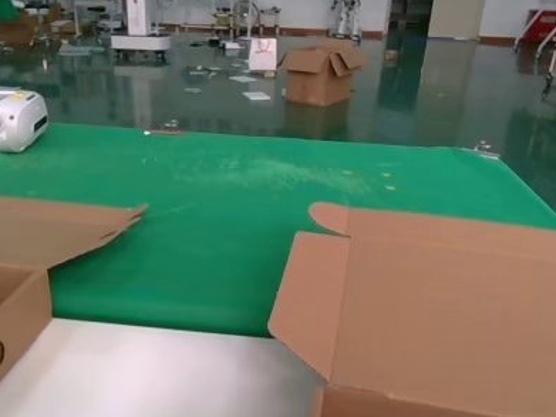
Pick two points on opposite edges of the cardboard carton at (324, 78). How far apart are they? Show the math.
Real span ≈ 37.9 cm
Opposite edges: (324, 41), (324, 104)
Span in pixels = 104 - 41 = 63 px
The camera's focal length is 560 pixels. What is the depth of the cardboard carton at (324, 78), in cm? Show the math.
Distance from the camera = focal length * real span / span in pixels = 560 * 37.9 / 63 = 336.9 cm
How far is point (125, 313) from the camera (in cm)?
49.2
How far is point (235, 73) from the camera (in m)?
4.545
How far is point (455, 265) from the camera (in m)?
0.444
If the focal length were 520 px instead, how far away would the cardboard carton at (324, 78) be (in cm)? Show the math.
Distance from the camera = focal length * real span / span in pixels = 520 * 37.9 / 63 = 312.8 cm
